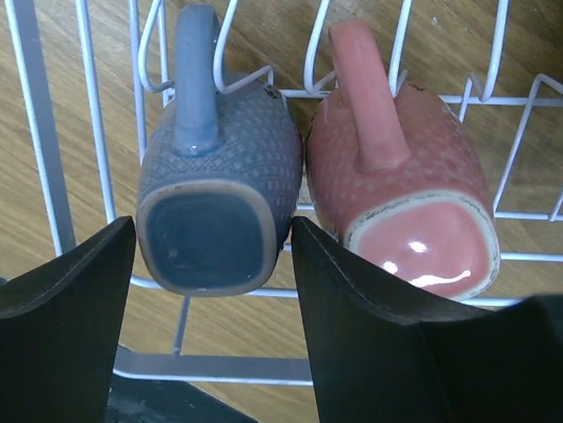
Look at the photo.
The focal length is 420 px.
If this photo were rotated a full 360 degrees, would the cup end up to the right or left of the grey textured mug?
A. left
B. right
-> B
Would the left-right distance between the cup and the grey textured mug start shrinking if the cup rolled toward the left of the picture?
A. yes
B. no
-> A
